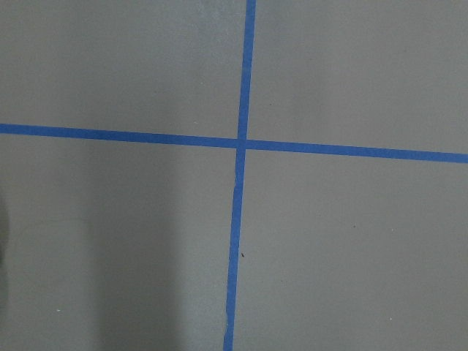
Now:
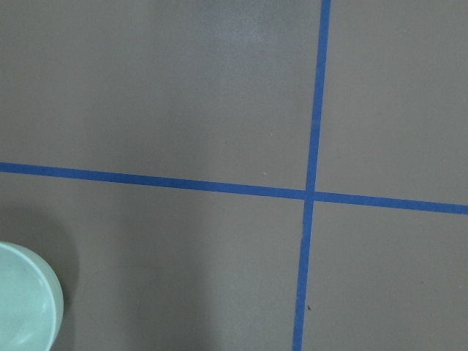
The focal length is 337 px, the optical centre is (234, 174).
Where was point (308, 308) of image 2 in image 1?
[242, 255]
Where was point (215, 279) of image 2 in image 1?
[148, 230]
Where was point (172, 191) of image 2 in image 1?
[102, 142]
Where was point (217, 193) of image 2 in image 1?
[148, 143]
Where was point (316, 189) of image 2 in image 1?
[247, 137]
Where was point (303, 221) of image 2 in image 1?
[235, 170]
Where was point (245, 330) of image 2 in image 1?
[180, 279]
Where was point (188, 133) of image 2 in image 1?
[116, 83]
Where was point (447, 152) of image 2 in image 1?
[377, 98]
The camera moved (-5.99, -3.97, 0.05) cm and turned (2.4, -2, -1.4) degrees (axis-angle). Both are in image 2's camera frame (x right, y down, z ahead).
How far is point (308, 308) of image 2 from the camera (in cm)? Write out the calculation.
Match in image 1: (242, 255)
Lens distortion: small
Corrected for the turn = (242, 255) rotated by (-2.4, 2, 1.4) degrees = (252, 271)
Disparity in x = 252 - 308 = -56 px
Pixels from centre = 252 - 234 = 18 px
Depth = (focal length * move right - pixels from centre * move ahead) / disparity = (337 * (-5.99) - 18 * 0.05) / (-56) = (-2018.63 - 0.9) / (-56) = -2019.53 / (-56) = 36.1 cm
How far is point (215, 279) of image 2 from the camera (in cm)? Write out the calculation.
Match in image 1: (148, 230)
Lens distortion: small
Corrected for the turn = (148, 230) rotated by (-2.4, 2, 1.4) degrees = (158, 242)
Disparity in x = 158 - 215 = -57 px
Pixels from centre = 158 - 234 = -76 px
Depth = (focal length * move right - pixels from centre * move ahead) / disparity = (337 * (-5.99) - (-76) * 0.05) / (-57) = (-2018.63 - (-3.8)) / (-57) = -2014.83 / (-57) = 35.3 cm
